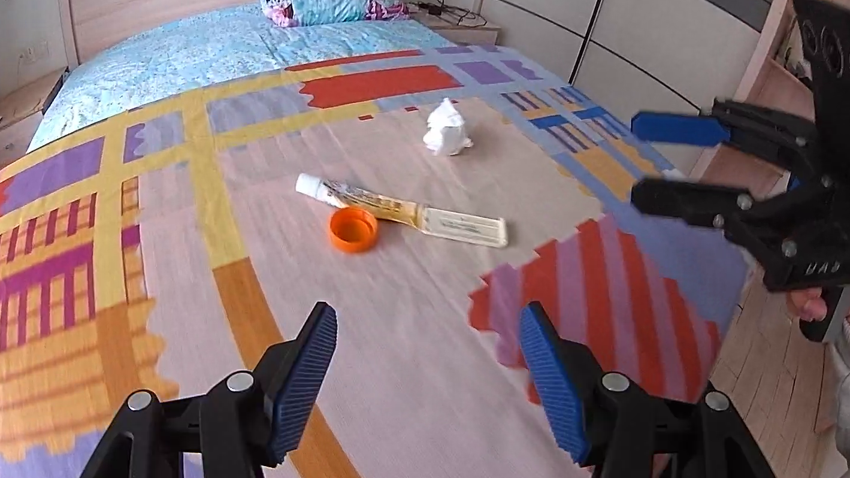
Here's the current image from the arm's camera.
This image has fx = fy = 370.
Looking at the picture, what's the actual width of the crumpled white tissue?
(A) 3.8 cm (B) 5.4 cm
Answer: (A)
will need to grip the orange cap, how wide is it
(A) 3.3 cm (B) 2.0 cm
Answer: (A)
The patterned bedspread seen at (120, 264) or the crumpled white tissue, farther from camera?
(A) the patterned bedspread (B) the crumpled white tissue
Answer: (B)
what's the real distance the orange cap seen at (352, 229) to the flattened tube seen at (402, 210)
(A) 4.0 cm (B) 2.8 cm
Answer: (A)
